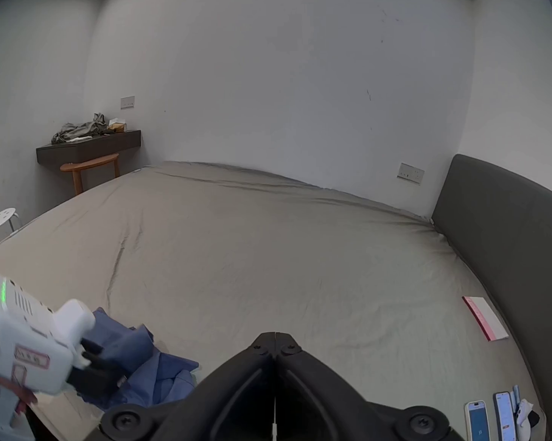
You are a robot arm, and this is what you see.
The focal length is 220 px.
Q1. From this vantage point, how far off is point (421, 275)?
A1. approximately 637 mm

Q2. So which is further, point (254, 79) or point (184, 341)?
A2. point (254, 79)

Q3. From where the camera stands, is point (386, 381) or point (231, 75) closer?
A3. point (386, 381)

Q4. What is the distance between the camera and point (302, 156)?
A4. approximately 1316 mm

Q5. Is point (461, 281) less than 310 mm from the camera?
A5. no

